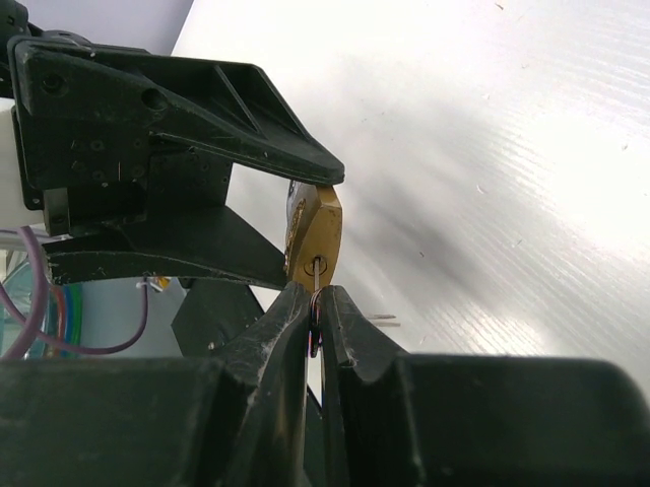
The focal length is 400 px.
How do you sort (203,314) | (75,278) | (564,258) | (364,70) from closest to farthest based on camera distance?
(75,278)
(564,258)
(364,70)
(203,314)

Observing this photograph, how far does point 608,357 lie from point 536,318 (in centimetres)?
3.6

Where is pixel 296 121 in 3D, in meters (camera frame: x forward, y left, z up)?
(0.183, 0.012, 0.055)

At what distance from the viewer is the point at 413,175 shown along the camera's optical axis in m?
0.283

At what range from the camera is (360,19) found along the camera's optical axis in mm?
345

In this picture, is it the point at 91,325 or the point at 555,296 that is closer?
the point at 555,296

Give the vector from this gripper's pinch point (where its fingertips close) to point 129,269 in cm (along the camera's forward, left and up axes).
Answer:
(4.5, 9.2, 0.5)

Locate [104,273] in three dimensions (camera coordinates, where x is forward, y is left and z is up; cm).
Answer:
(19.2, 10.6, -1.6)

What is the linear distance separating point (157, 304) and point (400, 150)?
15.34 inches

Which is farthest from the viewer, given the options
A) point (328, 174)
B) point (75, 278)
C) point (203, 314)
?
point (203, 314)

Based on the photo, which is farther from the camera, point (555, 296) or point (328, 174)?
point (555, 296)

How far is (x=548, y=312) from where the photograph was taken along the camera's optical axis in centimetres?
21.1

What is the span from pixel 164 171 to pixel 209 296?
0.256 m

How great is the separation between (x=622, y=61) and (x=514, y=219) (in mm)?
96

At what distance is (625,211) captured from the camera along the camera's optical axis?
0.194 m

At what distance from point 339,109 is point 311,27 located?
109mm

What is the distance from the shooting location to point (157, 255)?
0.628ft

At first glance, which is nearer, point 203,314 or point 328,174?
point 328,174

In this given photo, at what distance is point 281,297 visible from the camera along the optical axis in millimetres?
119

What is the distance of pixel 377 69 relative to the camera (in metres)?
0.322

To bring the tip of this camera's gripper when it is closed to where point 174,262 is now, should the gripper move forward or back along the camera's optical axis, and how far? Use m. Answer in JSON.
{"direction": "forward", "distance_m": 0.045}

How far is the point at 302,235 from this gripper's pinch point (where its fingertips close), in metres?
0.024

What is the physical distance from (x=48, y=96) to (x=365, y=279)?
220mm

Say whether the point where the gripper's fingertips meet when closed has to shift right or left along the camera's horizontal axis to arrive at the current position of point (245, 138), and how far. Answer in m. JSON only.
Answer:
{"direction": "left", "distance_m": 0.028}

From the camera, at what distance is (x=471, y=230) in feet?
0.811

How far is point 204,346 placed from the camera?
0.427 m

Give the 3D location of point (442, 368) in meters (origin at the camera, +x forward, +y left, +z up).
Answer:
(0.032, -0.010, -0.010)
